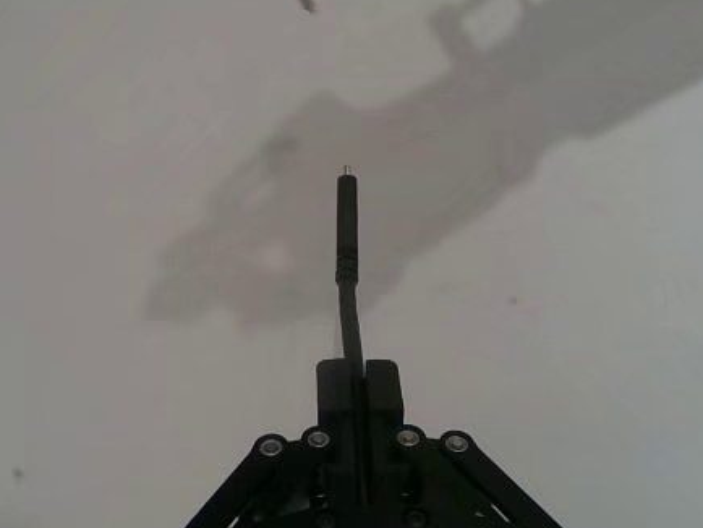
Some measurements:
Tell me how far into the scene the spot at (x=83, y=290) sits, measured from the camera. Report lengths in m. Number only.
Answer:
0.324
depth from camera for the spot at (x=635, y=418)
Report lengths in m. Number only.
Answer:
0.217
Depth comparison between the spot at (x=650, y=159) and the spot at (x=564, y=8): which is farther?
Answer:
spot at (x=564, y=8)
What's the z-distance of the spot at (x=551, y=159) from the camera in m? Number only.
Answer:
0.265
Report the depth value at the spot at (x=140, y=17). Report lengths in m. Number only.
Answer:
0.387
